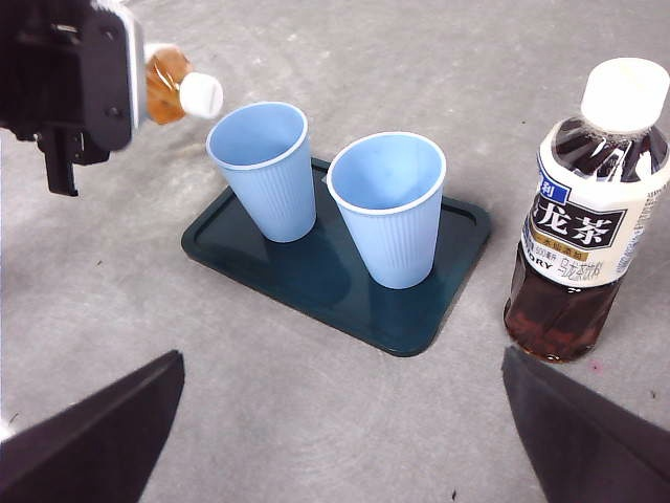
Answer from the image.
<question>Would the dark bottle at [601, 157] be cut away before the middle if you cropped the photo bit by bit from its left side? Format: JSON</question>
<answer>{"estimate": "no"}</answer>
<question>Moving the dark bottle at [601, 157] away from the photo's centre by pulling: which side is the puller on, right or left? Format: JSON</question>
<answer>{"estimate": "right"}</answer>
